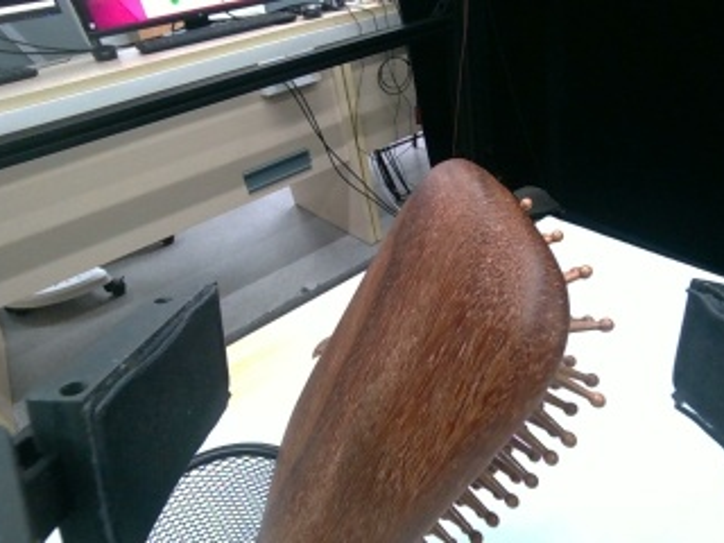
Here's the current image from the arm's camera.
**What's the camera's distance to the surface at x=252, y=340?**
About 0.444 meters.

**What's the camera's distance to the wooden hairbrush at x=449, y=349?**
About 0.093 meters.

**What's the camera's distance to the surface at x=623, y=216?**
About 1.294 meters.

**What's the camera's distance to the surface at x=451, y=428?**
About 0.091 meters.

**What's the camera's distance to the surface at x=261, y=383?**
About 0.380 meters.

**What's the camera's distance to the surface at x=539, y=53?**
About 1.296 meters.

